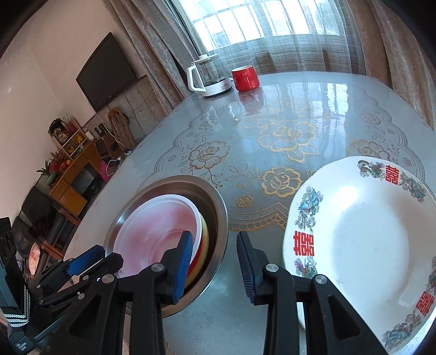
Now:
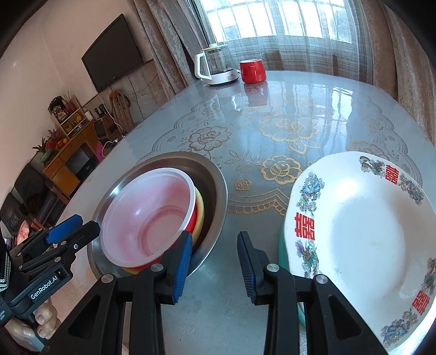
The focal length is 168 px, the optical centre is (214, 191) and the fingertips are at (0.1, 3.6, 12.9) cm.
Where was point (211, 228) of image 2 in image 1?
[216, 249]
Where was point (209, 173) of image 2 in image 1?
[209, 196]
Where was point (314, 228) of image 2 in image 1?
[313, 243]
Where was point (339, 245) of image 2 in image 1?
[340, 256]
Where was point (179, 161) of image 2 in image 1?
[180, 185]
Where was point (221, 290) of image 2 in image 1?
[230, 305]
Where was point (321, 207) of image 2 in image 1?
[321, 220]
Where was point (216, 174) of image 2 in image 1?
[215, 196]
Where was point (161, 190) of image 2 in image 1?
[166, 215]
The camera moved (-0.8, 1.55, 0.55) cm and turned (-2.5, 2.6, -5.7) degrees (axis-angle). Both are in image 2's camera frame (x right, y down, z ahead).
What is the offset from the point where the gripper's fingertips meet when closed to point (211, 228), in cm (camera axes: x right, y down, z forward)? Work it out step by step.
Match in image 1: (216, 249)
Lens distortion: too large to triangulate
Depth ~ 12.8 cm
Right of the camera = (x - centre x) * depth / focal length = (211 - 214) * 12.8 / 168 = -0.2 cm
Down from the camera = (y - centre y) * depth / focal length = (228 - 191) * 12.8 / 168 = 2.8 cm
From the fingertips = (right, down, depth) - fingertips = (-0.2, 2.8, 12.8) - (0.1, 3.6, 12.9) = (-0.3, -0.8, -0.1) cm
Is that point where the fingertips would close? yes
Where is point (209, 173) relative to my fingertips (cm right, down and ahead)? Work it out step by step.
Match in image 1: (209, 196)
Lens distortion: small
With the camera's turn undone = (209, 196) rotated by (2.5, -2.6, 5.7) degrees = (201, 188)
Parallax in y = 188 - 173 = 15 px
Pixels from centre = 188 - 191 = -3 px
Depth = (focal length * move down - pixels from centre * move ahead) / parallax = (168 * 1.55 - (-3) * 0.55) / 15 = (260.4 - (-1.65)) / 15 = 262.05 / 15 = 17.5 cm
Right of the camera = (x - centre x) * depth / focal length = (209 - 214) * 17.5 / 168 = -0.5 cm
Down from the camera = (y - centre y) * depth / focal length = (173 - 191) * 17.5 / 168 = -1.9 cm
From the fingertips = (right, down, depth) - fingertips = (-0.5, -1.9, 17.5) - (0.1, 3.6, 12.9) = (-0.6, -5.5, 4.6) cm
Is that point where the fingertips would close? no
